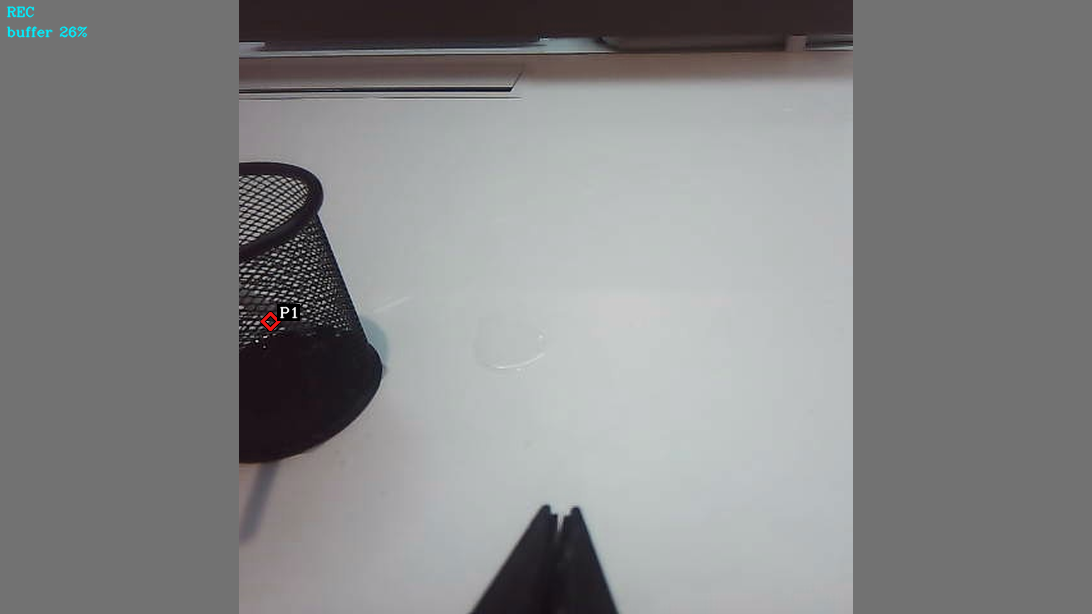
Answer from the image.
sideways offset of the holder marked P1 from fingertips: Left: 131 millimeters.
